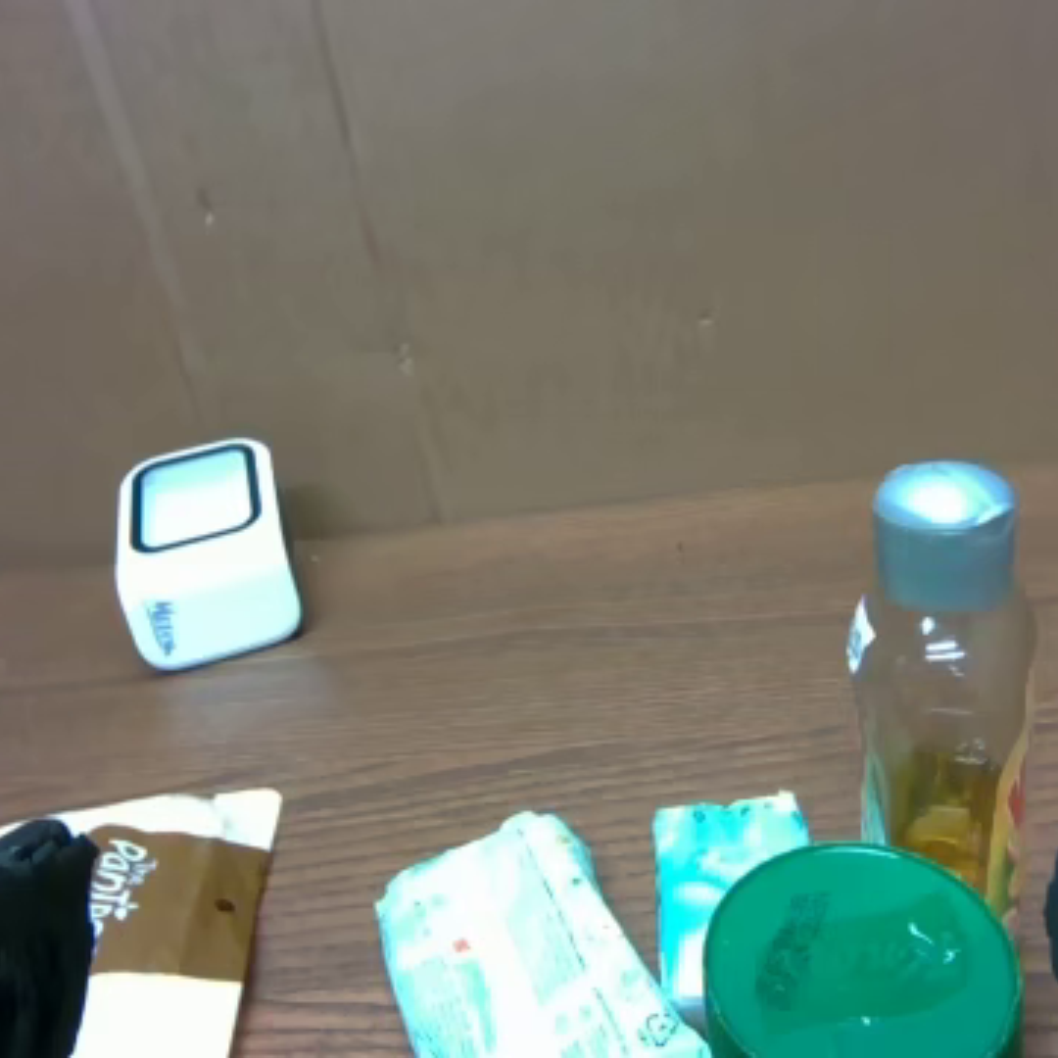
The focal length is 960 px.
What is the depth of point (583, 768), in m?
0.40
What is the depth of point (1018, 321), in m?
0.57
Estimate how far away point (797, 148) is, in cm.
53.7
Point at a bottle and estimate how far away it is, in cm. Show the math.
Position in the image: (944, 615)
Edges: (857, 689), (1031, 697)
Apparent size = sqrt((1031 - 857)^2 + (697 - 689)^2) = 174 px
Physical size ≈ 3.9 cm
Distance = focal length * physical size / apparent size = 960 * 3.9 / 174 = 21.5 cm
